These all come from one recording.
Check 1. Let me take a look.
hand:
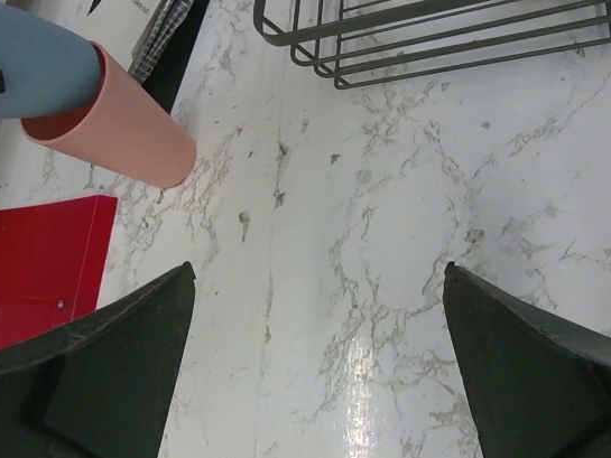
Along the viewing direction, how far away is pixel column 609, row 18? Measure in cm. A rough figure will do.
27

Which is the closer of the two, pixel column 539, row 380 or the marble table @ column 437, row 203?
pixel column 539, row 380

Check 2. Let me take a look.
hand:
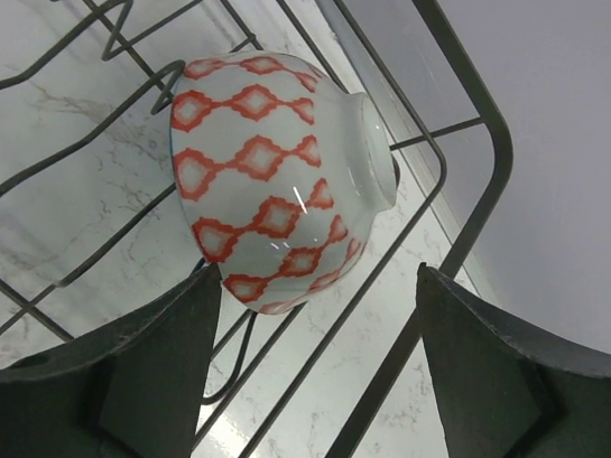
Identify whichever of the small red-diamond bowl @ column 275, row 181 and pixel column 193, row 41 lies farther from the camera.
pixel column 193, row 41

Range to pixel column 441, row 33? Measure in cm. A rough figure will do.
19

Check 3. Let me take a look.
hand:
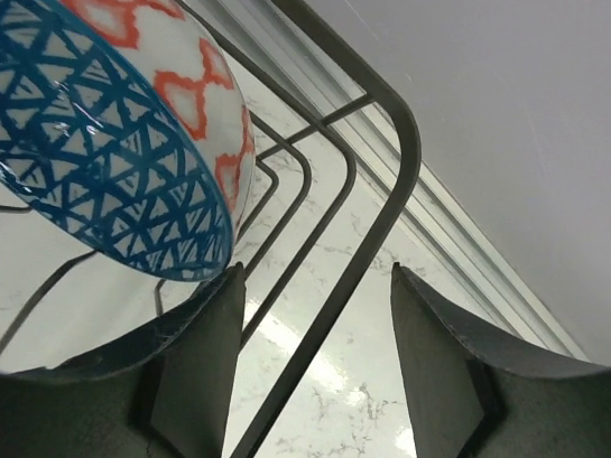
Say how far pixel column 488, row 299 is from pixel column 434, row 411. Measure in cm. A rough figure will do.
22

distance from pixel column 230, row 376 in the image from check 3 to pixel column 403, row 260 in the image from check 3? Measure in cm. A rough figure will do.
17

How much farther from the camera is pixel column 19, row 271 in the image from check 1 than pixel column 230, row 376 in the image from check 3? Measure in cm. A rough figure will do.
36

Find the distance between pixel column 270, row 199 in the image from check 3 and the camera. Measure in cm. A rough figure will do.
24

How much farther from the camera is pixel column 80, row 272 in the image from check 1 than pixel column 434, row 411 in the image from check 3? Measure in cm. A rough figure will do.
34

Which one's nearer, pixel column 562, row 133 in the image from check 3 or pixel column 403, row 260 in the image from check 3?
pixel column 562, row 133 in the image from check 3

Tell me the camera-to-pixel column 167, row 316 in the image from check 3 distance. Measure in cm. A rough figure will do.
10

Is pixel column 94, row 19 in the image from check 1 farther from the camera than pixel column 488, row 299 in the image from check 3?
Yes

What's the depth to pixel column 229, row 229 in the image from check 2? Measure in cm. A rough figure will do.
15

